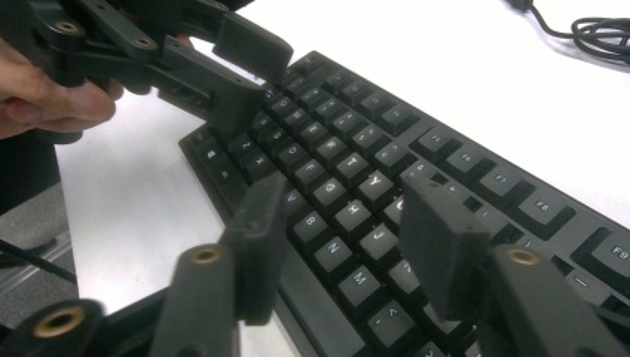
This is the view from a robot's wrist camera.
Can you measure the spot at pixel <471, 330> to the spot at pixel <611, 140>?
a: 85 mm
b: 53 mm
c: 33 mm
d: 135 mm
d
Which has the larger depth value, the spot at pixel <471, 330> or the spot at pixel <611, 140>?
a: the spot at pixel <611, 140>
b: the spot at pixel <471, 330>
a
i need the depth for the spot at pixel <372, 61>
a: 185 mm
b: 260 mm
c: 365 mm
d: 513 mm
b
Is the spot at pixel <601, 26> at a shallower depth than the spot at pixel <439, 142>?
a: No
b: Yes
a
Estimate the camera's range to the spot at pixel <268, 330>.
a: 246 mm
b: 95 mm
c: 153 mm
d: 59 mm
c
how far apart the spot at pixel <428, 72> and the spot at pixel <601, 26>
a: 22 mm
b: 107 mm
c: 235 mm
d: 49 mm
b
